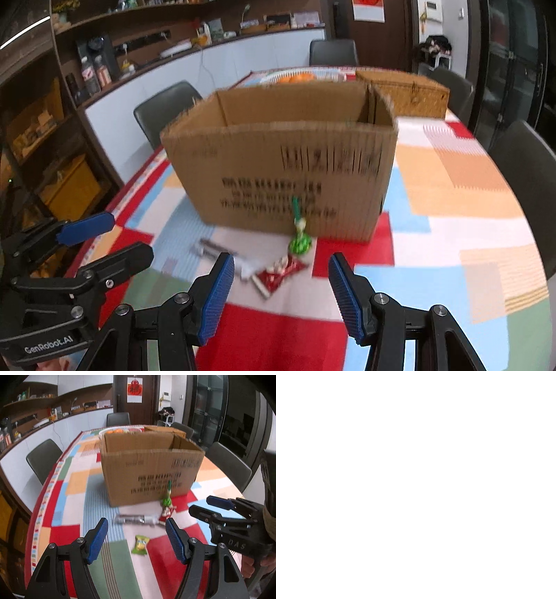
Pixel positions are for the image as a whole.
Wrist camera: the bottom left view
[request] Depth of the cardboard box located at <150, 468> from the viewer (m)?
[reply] Close to 0.200 metres.
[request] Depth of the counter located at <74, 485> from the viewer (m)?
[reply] Close to 0.328 metres.
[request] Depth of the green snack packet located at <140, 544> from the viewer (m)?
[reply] Close to 0.196 metres.
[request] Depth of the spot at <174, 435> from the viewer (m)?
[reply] Close to 0.296 metres.
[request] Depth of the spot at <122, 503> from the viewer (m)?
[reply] Close to 0.262 metres.
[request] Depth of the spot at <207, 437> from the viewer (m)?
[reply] Close to 1.234 metres.
